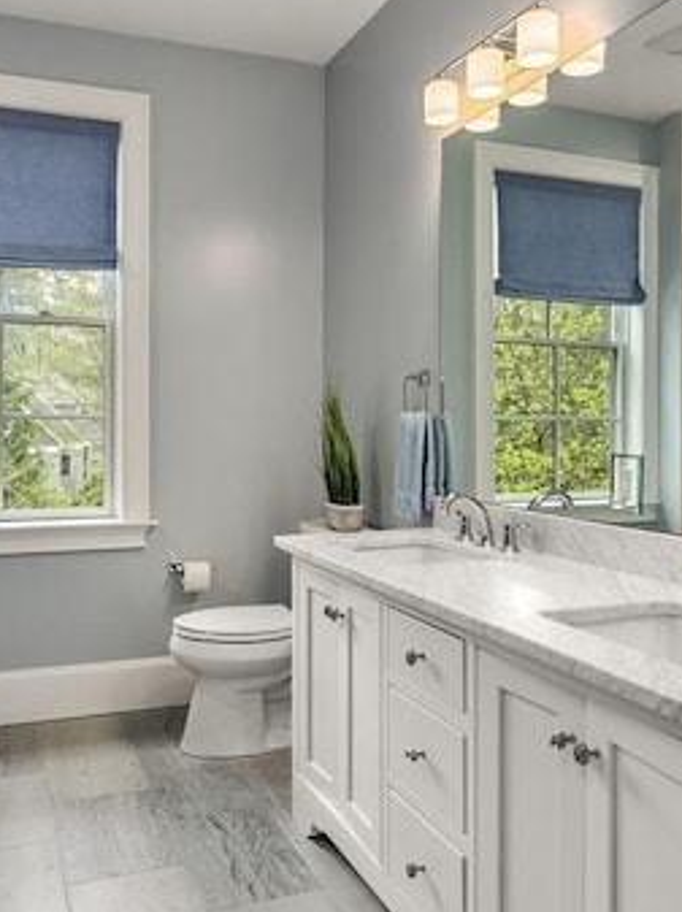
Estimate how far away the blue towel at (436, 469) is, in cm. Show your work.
Edges: (429, 415), (429, 512)
Real size ~ 29.3 cm
Apparent size = 512 - 415 = 97 px
Focal length ~ 840 px
Depth = focal length * real size / apparent size = 840 * 29.3 / 97 = 253.7 cm
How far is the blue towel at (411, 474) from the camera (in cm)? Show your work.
Edges: (410, 411), (408, 524)
Real size ~ 34.3 cm
Apparent size = sqrt((410 - 408)**2 + (524 - 411)**2) = 113 px
Depth = focal length * real size / apparent size = 840 * 34.3 / 113 = 255.0 cm
